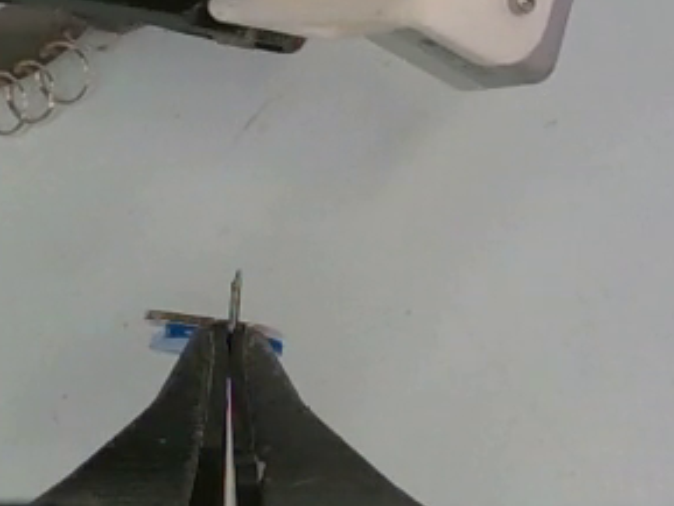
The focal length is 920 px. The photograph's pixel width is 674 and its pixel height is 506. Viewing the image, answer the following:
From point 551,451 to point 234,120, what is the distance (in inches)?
7.09

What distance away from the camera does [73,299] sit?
1.049 feet

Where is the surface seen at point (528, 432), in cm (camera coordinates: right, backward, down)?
(7.4, -36.8, 7.1)

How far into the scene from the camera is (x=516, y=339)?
373 millimetres

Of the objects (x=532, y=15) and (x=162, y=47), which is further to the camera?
(x=162, y=47)

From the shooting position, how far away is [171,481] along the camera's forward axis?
8.5cm

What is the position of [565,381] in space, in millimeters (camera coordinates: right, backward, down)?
(90, -377, 51)

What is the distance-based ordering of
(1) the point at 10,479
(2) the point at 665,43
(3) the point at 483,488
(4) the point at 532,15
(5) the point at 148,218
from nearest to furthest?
(4) the point at 532,15 < (1) the point at 10,479 < (5) the point at 148,218 < (3) the point at 483,488 < (2) the point at 665,43

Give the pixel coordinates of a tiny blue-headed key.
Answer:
[173,336]

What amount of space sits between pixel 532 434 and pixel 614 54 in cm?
16.9

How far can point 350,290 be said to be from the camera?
0.354m

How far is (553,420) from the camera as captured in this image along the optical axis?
373 millimetres

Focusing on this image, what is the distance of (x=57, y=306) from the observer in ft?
1.042

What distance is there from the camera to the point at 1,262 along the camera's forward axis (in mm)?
314

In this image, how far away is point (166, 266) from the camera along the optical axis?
0.333 m

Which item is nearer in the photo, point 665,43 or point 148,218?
point 148,218

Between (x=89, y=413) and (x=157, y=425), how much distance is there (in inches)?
9.04

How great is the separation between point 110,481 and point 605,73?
366 mm
